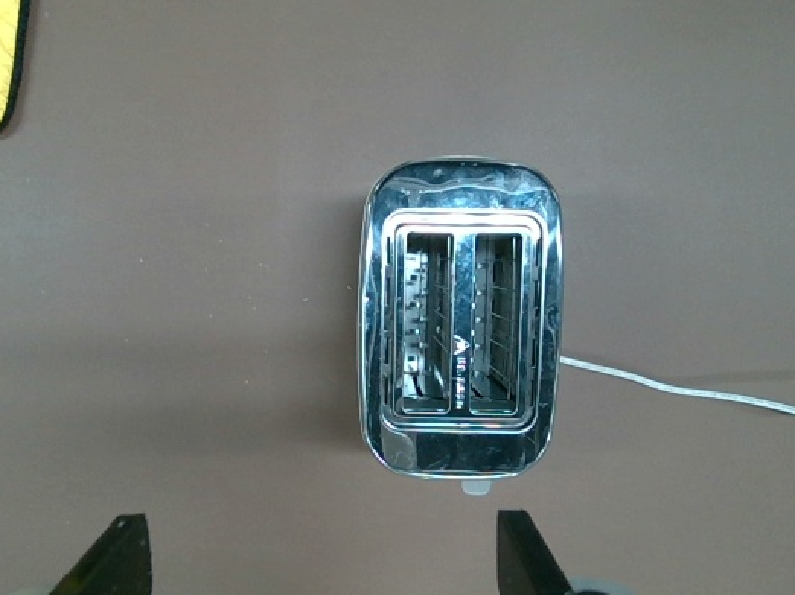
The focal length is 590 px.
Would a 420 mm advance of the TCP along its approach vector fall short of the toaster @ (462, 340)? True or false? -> False.
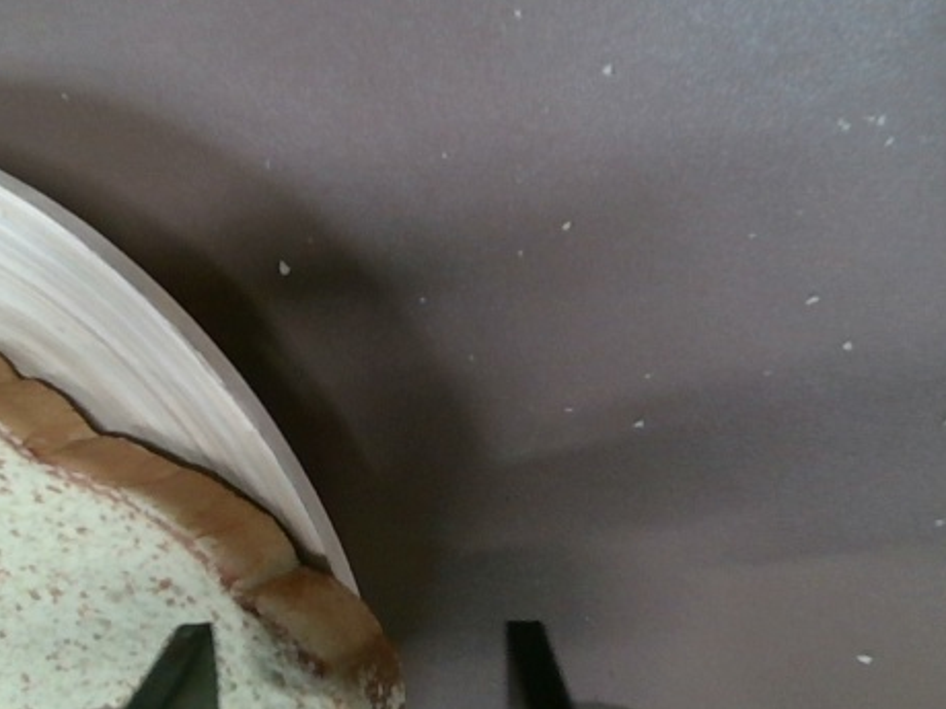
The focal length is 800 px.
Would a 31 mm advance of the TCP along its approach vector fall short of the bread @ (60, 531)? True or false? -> False.
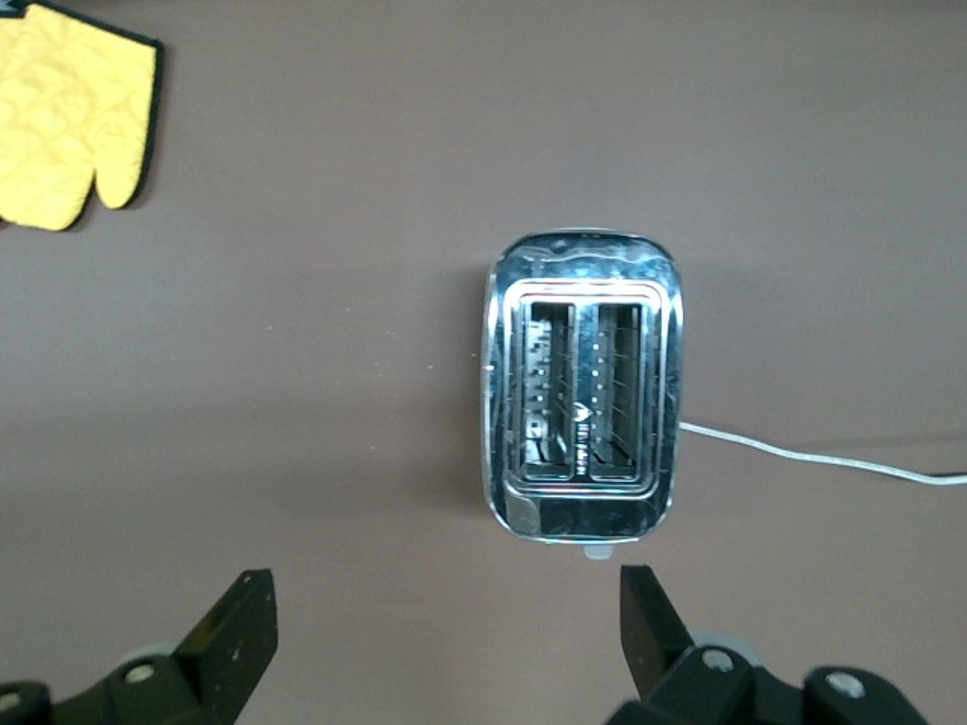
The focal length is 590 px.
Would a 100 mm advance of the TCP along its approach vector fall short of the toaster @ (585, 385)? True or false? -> True.
